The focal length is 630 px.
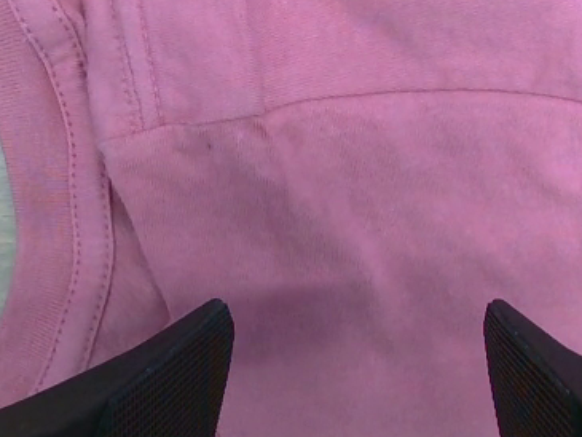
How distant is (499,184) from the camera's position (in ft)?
0.643

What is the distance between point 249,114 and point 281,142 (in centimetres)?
1.3

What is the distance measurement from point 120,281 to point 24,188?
0.035 meters

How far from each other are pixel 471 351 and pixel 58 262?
0.130m

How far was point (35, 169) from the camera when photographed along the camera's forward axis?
0.177 metres

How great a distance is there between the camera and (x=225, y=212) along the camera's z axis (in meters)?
0.186

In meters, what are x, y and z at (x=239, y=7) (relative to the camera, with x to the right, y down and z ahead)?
(-0.013, -0.056, 0.170)

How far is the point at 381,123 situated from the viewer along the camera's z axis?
0.624ft

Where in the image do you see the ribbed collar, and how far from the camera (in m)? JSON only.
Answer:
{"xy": [58, 165], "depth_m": 0.178}

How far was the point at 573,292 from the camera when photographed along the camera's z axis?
19.9 cm

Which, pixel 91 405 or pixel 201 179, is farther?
pixel 201 179

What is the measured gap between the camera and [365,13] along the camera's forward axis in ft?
0.583

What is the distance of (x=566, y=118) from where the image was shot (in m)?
0.193

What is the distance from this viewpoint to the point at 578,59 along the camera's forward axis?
185 mm

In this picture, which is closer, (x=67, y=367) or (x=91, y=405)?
(x=91, y=405)

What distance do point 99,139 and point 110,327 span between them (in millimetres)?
53

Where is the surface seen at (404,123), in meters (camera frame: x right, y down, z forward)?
(0.035, -0.029, 0.191)

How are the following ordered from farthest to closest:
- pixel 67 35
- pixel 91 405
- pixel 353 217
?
pixel 353 217
pixel 67 35
pixel 91 405
